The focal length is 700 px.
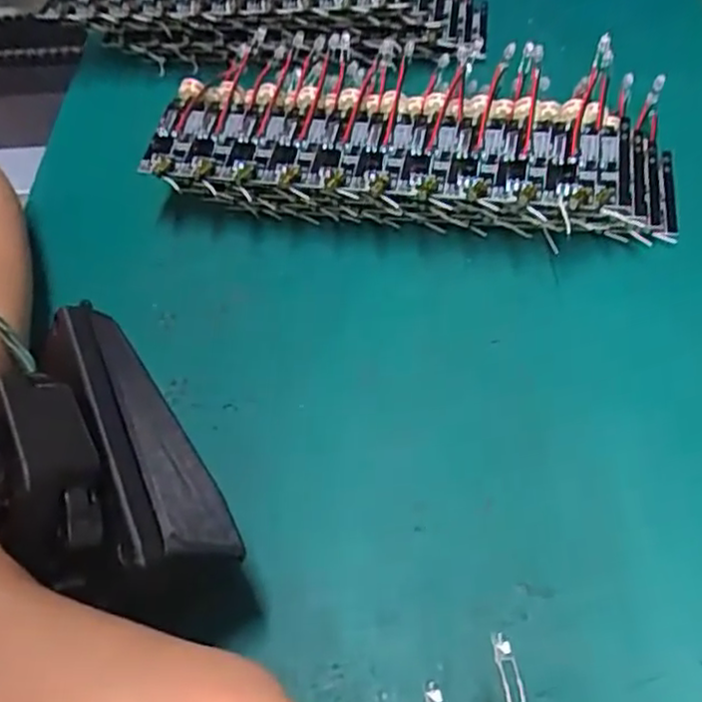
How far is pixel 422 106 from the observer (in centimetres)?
25.2

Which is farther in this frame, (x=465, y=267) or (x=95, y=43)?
(x=95, y=43)

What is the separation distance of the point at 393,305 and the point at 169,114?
11.2 cm

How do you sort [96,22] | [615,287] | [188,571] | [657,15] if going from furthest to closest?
[657,15] > [96,22] > [615,287] > [188,571]

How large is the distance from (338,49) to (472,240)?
0.310ft

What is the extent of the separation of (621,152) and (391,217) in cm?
8.2

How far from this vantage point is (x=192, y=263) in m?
0.261

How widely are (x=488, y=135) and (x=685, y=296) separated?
0.086 meters

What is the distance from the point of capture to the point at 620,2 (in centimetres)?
36.4

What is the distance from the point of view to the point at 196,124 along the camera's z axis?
256 millimetres

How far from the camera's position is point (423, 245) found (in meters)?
0.255

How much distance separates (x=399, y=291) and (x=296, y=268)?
0.130 ft

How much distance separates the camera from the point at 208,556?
14.2 cm

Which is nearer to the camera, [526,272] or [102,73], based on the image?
[526,272]

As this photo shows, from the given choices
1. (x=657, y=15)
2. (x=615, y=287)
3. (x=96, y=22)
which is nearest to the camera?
(x=615, y=287)

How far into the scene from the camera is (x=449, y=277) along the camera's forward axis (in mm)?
242

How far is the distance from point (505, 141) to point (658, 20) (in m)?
0.188

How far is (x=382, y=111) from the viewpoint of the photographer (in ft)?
0.827

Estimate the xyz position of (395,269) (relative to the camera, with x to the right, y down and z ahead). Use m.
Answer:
(0.016, -0.029, 0.247)

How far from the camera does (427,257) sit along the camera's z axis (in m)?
0.250

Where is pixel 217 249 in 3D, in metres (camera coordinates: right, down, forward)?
(-0.050, -0.038, 0.264)

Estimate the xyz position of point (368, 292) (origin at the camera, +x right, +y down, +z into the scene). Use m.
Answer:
(0.006, -0.020, 0.243)

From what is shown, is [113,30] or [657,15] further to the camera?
[657,15]
